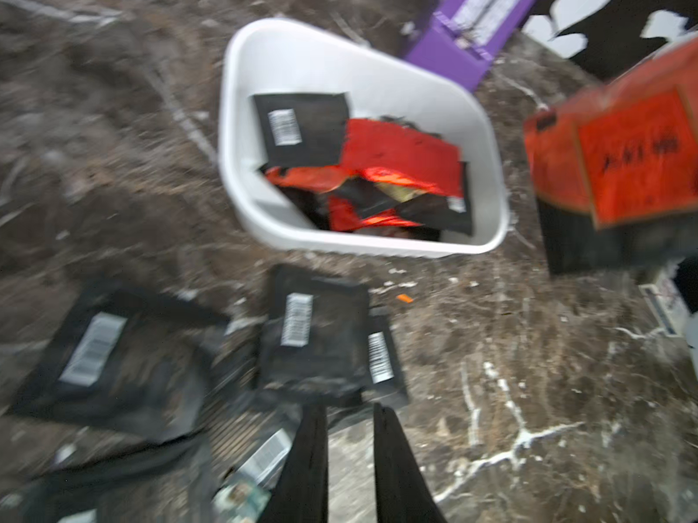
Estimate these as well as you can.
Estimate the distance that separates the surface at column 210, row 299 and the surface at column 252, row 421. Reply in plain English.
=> The distance is about 8.5 cm.
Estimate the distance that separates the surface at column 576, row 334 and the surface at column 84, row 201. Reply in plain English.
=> The distance is about 51.1 cm.
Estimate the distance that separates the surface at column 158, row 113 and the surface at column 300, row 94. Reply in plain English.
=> The distance is about 11.6 cm.
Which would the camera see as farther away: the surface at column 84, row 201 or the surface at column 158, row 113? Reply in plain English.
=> The surface at column 158, row 113.
